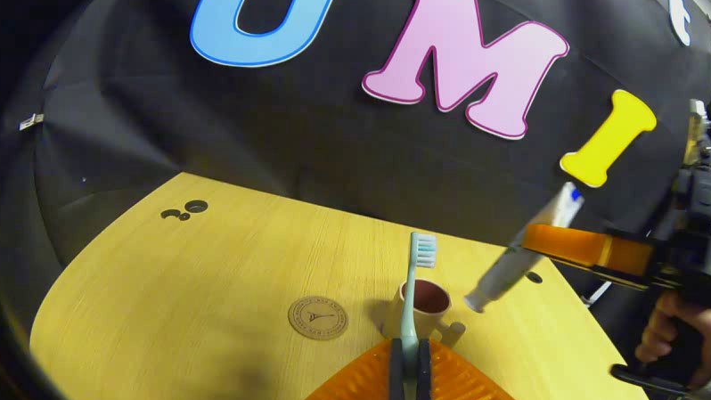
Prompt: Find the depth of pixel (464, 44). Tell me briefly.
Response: The depth of pixel (464, 44) is 42.6 cm.

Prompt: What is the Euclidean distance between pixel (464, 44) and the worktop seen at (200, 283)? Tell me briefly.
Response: The distance separating pixel (464, 44) and the worktop seen at (200, 283) is roughly 65.0 cm.

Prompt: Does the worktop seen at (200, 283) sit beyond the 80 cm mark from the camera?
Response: no

